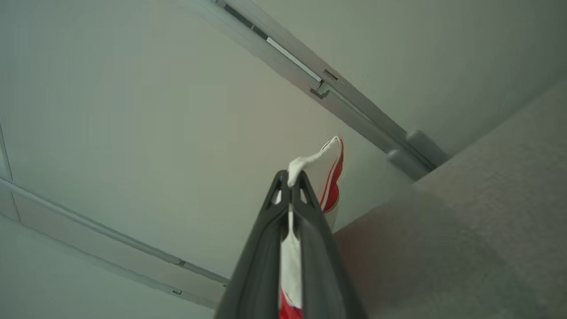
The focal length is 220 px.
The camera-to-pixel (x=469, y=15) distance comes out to 35 cm.
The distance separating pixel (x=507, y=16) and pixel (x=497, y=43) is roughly 5 cm.
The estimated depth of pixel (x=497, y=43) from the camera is 37 cm.
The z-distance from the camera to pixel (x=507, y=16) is 33 cm.
